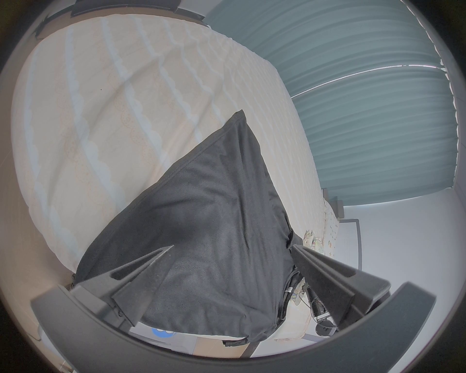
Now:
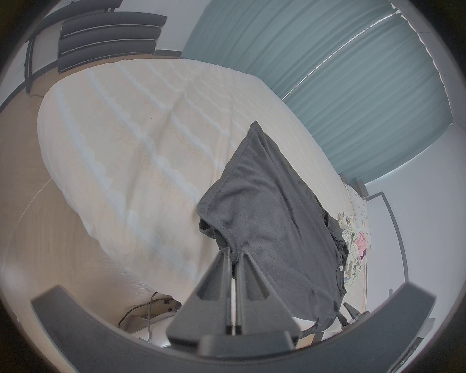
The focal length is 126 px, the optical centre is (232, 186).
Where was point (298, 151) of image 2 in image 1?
[285, 158]
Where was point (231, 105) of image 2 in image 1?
[219, 85]
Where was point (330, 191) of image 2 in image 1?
[306, 207]
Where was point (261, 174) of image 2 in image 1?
[222, 181]
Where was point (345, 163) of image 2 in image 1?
[332, 180]
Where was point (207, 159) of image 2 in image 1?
[150, 152]
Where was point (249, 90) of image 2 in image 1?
[255, 75]
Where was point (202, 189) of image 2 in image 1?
[130, 192]
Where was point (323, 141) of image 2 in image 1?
[317, 152]
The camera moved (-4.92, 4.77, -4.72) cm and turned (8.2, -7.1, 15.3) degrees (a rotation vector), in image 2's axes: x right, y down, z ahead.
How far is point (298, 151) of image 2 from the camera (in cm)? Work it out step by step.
Match in image 1: (285, 158)
Lens distortion: too large to triangulate
Estimated depth ≈ 51.2 cm
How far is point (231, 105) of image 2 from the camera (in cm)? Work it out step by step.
Match in image 1: (219, 85)
Lens distortion: too large to triangulate
Estimated depth ≈ 32.7 cm
